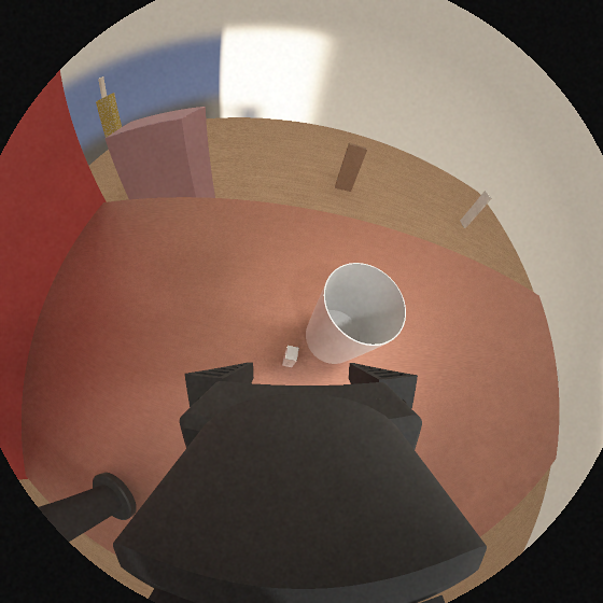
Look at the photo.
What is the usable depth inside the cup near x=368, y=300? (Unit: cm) 12.5
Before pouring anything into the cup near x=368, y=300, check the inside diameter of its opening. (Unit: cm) 9.5
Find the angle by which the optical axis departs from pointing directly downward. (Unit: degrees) 28
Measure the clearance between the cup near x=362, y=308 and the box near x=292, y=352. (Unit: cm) 2.5
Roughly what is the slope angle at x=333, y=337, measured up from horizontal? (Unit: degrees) 89
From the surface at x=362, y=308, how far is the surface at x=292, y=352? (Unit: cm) 12.8
